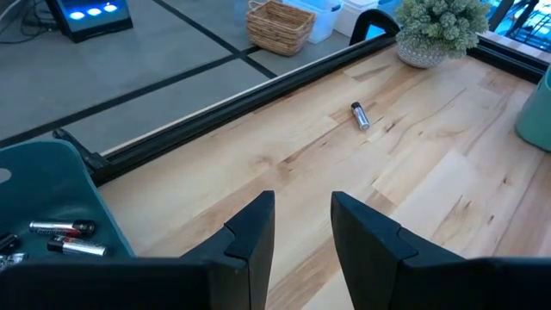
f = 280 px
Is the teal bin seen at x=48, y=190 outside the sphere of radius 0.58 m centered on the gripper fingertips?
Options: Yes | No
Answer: No
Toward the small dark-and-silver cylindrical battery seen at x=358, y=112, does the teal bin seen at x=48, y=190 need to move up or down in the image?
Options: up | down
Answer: up
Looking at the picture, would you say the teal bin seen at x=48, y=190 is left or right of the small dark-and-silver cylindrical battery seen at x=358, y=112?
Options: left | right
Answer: left
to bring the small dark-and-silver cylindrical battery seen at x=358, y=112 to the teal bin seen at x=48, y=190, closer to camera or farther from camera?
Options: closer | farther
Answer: closer
